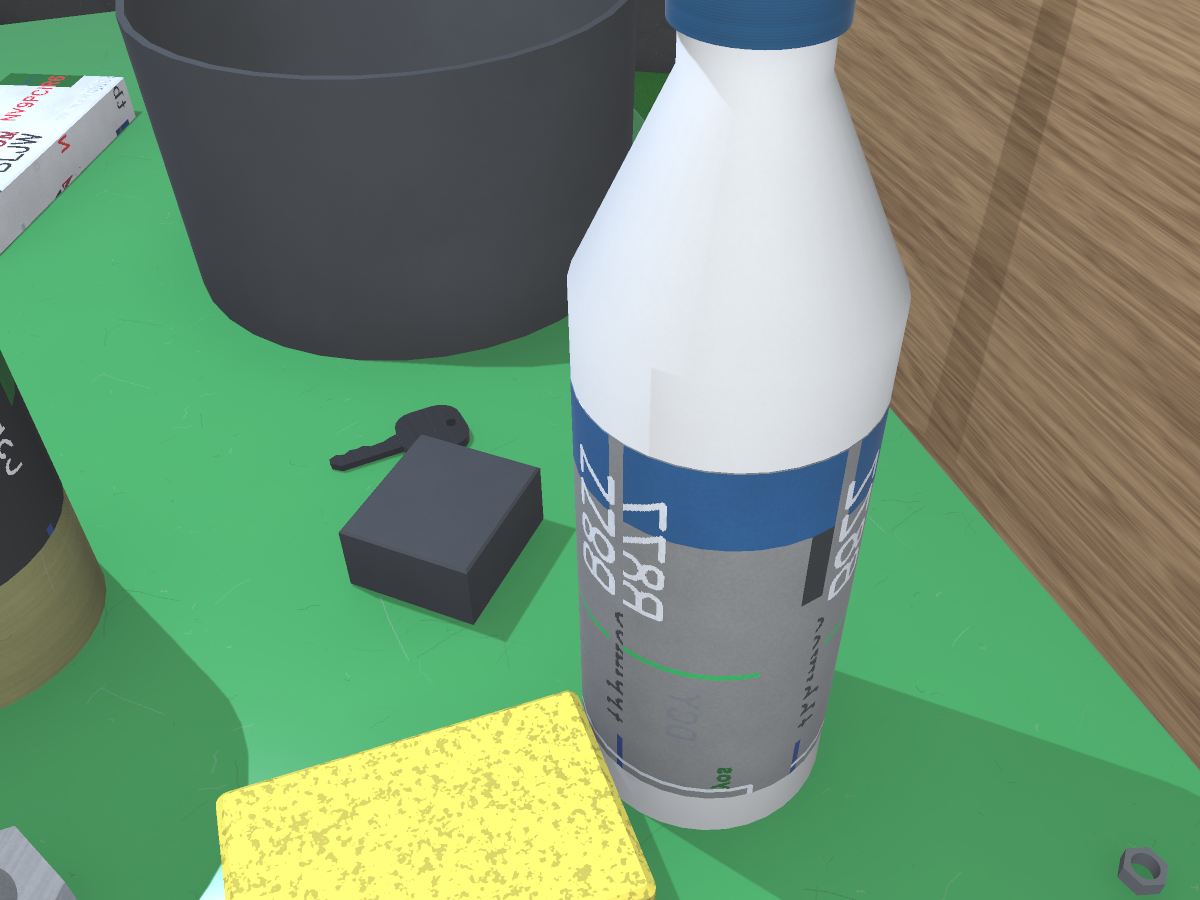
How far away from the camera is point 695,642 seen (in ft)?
0.757

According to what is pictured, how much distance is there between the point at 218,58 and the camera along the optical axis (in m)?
0.491

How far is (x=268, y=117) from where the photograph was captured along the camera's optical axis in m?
0.366

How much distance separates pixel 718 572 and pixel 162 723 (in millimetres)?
179

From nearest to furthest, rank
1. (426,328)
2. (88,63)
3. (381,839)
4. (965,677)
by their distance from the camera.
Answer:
(381,839), (965,677), (426,328), (88,63)

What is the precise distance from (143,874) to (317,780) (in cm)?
5.6

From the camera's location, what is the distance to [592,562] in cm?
23.8

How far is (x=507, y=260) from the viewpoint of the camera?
0.415 meters

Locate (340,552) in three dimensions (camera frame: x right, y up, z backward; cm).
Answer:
(-8.4, -3.3, -35.4)

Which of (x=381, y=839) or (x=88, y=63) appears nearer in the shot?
(x=381, y=839)

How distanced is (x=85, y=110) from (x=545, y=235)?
289 millimetres

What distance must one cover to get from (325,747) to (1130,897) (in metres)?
0.208

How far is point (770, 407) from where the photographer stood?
7.40 inches

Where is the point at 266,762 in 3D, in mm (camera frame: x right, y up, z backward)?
(-90, -84, -296)

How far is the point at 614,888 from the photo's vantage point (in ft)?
0.779

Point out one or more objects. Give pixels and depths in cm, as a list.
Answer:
- key (406, 433): 39.3 cm
- bottle (728, 413): 18.9 cm

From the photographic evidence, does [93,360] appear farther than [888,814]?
Yes

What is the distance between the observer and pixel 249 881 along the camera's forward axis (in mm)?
240
